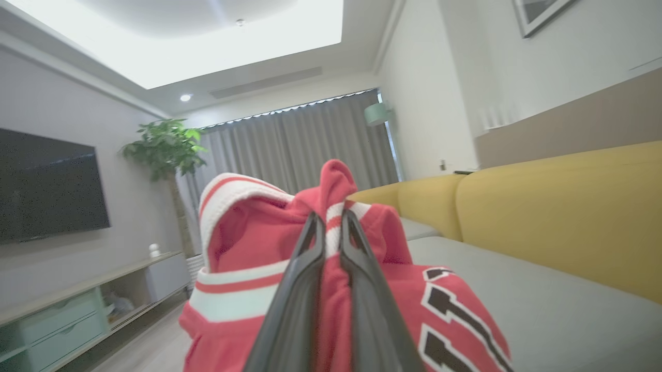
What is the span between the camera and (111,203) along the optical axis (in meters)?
2.235

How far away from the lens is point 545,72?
133.5 centimetres

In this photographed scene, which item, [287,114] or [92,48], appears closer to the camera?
[92,48]

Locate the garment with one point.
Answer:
(247, 242)

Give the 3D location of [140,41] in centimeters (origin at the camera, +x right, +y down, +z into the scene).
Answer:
(-170.1, -139.5, 216.8)

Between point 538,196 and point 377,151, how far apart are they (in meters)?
2.830

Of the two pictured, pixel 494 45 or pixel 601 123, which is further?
pixel 494 45

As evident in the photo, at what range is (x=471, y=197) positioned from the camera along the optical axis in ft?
4.346

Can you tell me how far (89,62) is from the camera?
7.052 ft

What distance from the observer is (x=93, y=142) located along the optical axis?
218.7 cm

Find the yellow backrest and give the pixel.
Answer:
[558, 206]

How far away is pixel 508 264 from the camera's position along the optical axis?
0.866 m

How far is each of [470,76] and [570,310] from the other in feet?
5.343

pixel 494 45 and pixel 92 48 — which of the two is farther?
pixel 92 48

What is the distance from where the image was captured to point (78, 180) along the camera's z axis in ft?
6.195

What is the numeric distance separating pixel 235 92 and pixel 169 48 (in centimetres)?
109.9

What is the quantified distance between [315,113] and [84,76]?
8.143ft

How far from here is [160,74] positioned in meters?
2.653

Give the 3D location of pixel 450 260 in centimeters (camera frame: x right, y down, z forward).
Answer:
(48.0, 25.6, 100.7)
